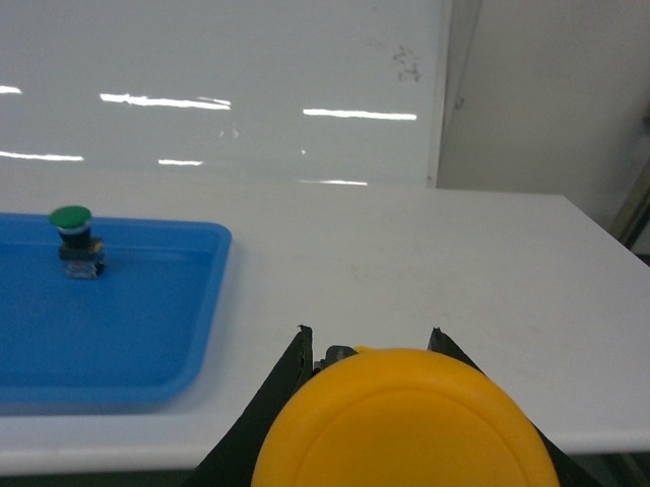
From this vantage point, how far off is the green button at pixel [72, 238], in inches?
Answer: 16.5 in
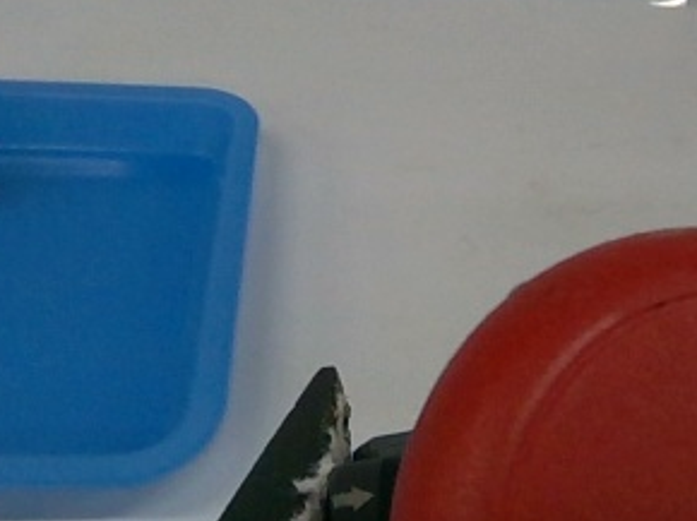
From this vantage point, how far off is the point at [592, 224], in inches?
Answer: 20.4 in
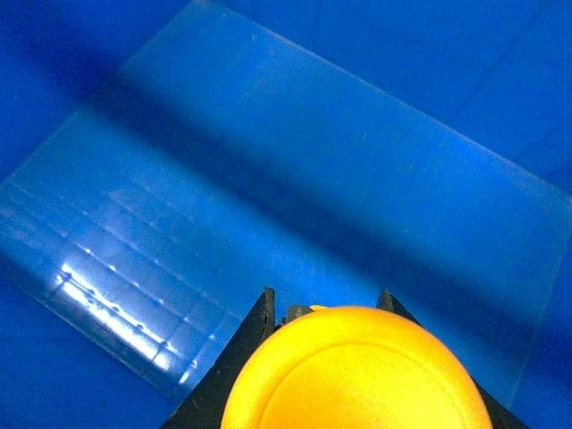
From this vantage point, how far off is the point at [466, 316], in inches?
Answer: 10.5 in
